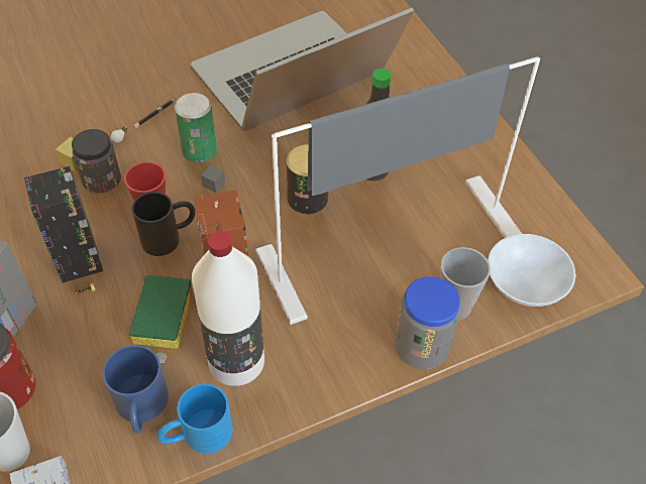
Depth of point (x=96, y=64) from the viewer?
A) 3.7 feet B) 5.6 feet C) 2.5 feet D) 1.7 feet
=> B) 5.6 feet
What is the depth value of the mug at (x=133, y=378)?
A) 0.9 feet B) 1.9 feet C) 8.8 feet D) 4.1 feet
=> D) 4.1 feet
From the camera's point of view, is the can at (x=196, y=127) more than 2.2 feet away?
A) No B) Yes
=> B) Yes
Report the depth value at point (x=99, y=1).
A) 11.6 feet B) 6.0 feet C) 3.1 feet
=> B) 6.0 feet
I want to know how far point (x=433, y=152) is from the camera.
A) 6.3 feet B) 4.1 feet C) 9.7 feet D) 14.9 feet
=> B) 4.1 feet
